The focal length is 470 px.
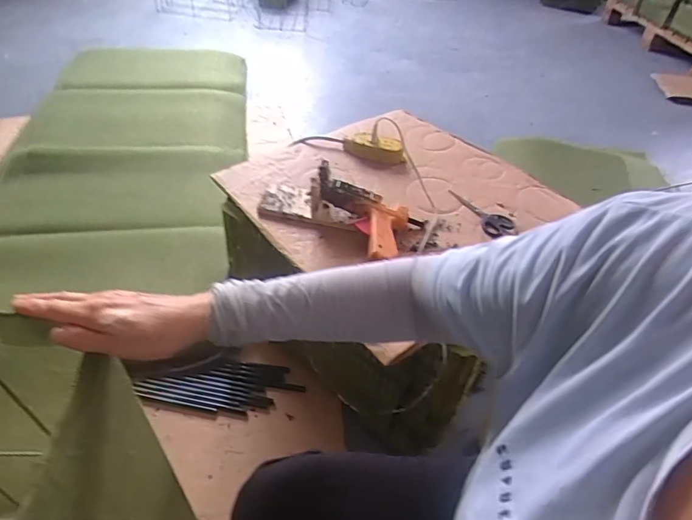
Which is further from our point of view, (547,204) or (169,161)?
(169,161)

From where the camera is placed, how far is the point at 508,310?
0.341 m

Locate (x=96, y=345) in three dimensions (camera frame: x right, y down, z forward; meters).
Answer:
(-0.205, 0.070, 0.383)

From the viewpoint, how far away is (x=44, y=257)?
3.539 ft

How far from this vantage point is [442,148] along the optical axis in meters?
1.094

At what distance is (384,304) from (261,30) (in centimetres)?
238.2

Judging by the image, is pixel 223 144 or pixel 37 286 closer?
pixel 37 286

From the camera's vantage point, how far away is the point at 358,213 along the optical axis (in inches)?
33.61

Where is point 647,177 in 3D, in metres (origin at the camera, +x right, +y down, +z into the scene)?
(1.074, -0.294, 1.657)

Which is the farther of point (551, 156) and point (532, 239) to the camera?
point (551, 156)

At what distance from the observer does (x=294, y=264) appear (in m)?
0.797

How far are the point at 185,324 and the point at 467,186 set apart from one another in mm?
730

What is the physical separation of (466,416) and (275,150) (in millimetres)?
1138

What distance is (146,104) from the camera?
64.70 inches

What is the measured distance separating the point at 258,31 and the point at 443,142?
173.9 cm

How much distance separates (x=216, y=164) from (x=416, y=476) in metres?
1.232

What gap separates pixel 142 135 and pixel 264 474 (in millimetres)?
1428

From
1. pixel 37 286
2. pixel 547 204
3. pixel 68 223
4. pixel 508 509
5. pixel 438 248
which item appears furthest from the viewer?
pixel 68 223

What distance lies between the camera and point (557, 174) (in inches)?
64.81

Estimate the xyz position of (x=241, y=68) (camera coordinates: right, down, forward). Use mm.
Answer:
(-455, -830, 2018)

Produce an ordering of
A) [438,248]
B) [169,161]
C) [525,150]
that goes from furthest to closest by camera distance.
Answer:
[525,150] → [169,161] → [438,248]

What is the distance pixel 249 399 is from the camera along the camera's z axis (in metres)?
0.958

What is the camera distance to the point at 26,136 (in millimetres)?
1577
